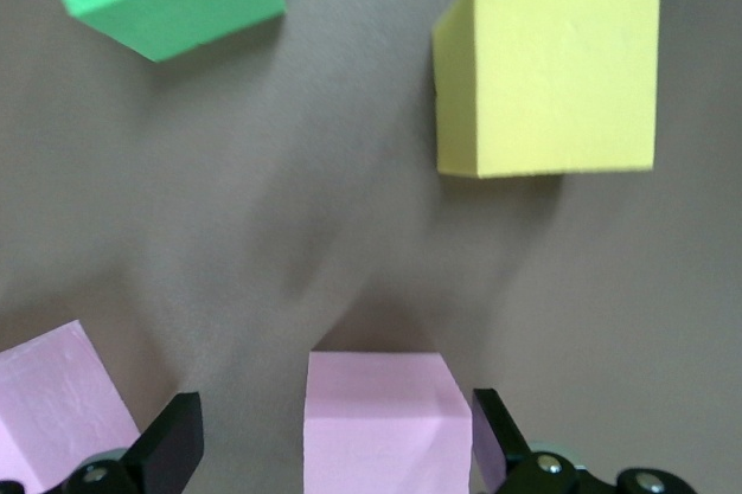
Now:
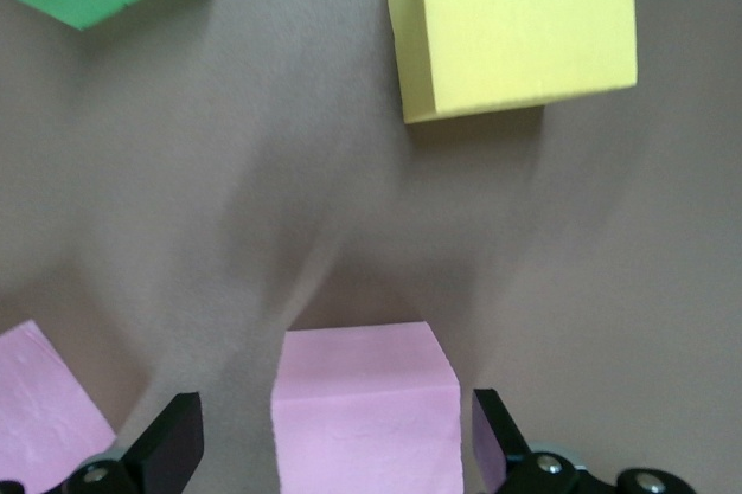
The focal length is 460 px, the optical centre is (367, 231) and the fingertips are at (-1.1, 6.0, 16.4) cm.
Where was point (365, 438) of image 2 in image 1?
[384, 459]
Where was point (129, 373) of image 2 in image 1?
[160, 377]
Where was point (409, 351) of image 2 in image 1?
[425, 381]
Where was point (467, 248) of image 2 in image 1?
[482, 288]
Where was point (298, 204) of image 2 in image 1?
[333, 235]
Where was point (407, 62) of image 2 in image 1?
[449, 122]
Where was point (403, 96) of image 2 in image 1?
[439, 148]
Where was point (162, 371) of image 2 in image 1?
[191, 377]
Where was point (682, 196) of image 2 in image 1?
[683, 261]
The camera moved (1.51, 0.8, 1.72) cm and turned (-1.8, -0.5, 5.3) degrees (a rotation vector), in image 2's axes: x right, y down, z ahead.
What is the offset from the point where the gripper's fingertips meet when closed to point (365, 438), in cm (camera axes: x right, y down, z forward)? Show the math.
In image 1: (384, 459)
Lens distortion: small
With the camera's turn undone = (384, 459) rotated by (1.8, 0.5, -5.3) degrees = (408, 439)
Parallax in x = 408 − 365 = 43 px
Pixels from centre = 408 − 367 = 41 px
Depth = (focal length × move right − pixels from centre × move ahead) / parallax = (460 × 1.51 − 41 × 1.72) / 43 = (694.6 − 70.52) / 43 = 624.08 / 43 = 14.5 cm
Right of the camera = (x − centre x) × depth / focal length = (365 − 367) × 14.5 / 460 = -0.1 cm
Down from the camera = (y − centre y) × depth / focal length = (438 − 231) × 14.5 / 460 = 6.5 cm
Offset = (right, down, depth) − fingertips = (-0.1, 6.5, 14.5) − (-1.1, 6.0, 16.4) = (1.0, 0.5, -1.9) cm
Between the fingers? yes
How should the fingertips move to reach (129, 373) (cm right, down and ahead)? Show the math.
In image 1: (160, 377)
Lens distortion: small
With the camera's turn undone = (160, 377) rotated by (1.8, 0.5, -5.3) degrees = (180, 379)
Parallax in x = 180 − 129 = 51 px
Pixels from centre = 180 − 367 = -187 px
Depth = (focal length × move right − pixels from centre × move ahead) / parallax = (460 × 1.51 − (-187) × 1.72) / 51 = (694.6 − (-321.64)) / 51 = 1016.24 / 51 = 19.9 cm
Right of the camera ≈ -10.4 cm
Down from the camera ≈ 6.2 cm
Offset = (right, down, depth) − fingertips = (-10.4, 6.2, 19.9) − (-1.1, 6.0, 16.4) = (-9.3, 0.2, 3.5) cm
Between the fingers? no
